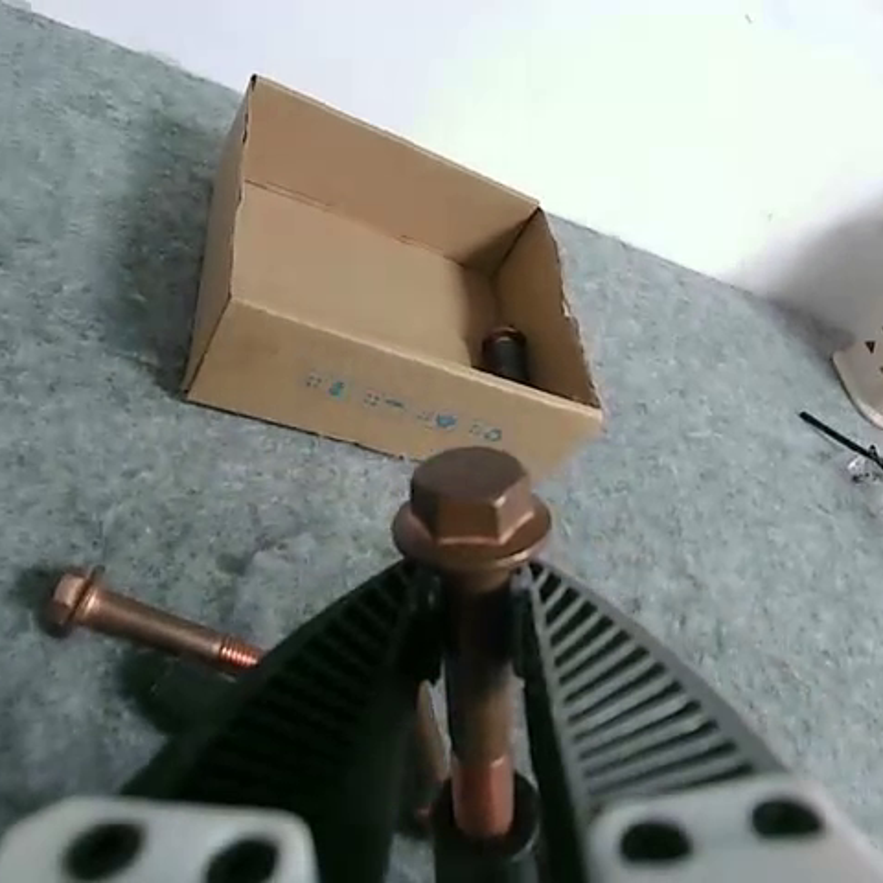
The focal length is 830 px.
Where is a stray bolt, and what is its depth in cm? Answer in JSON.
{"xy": [142, 622], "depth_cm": 22.6}
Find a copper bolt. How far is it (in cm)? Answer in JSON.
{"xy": [471, 514], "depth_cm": 10.7}
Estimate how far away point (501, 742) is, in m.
0.124
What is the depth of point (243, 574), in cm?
26.0
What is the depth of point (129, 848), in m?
0.068
